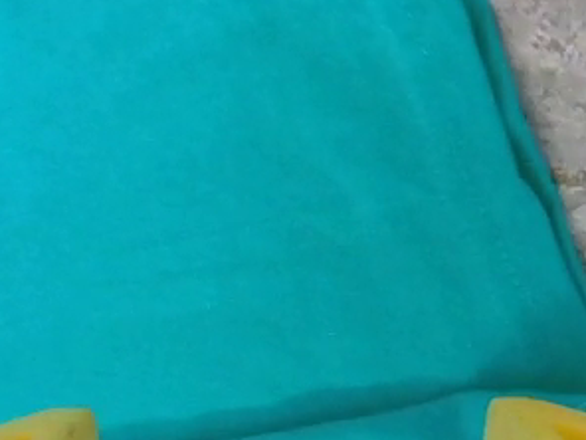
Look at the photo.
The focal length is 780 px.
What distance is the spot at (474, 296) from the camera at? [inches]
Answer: 6.5 in.
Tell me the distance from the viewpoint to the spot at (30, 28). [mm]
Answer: 198 mm.
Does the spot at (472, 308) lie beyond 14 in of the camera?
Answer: No.
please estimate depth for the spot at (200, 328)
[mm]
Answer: 201 mm.
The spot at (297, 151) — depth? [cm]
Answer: 17.4 cm.
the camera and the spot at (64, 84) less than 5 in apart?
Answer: No.
